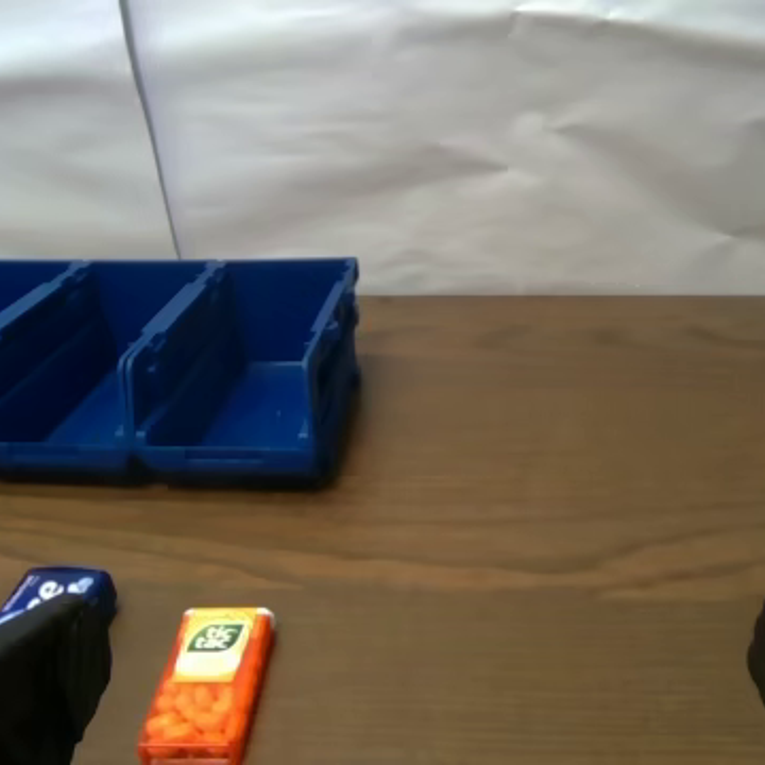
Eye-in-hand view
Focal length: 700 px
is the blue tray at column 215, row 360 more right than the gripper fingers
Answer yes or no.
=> no
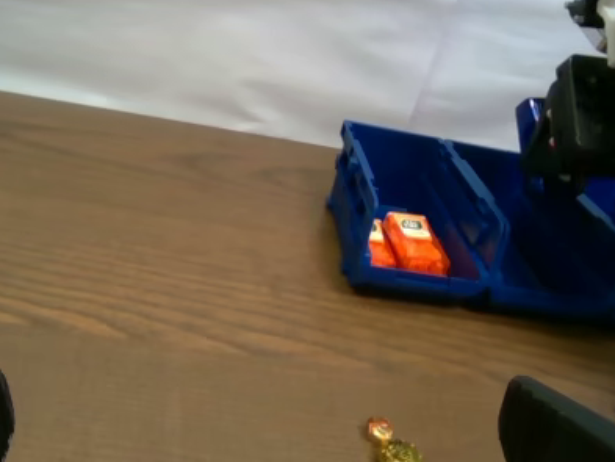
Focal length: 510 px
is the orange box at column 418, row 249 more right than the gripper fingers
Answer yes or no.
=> yes
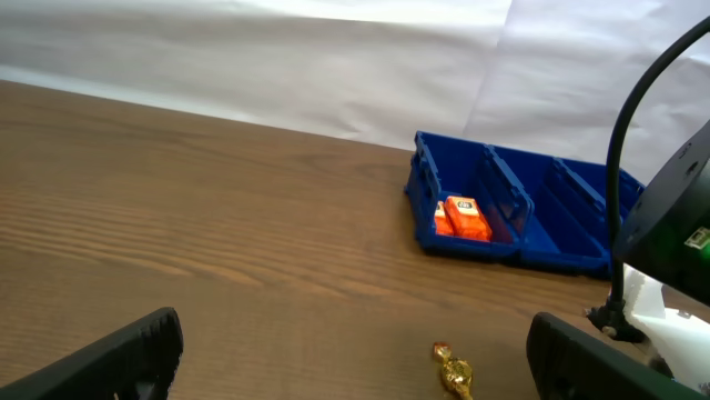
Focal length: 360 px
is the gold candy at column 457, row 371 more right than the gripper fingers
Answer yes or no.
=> yes
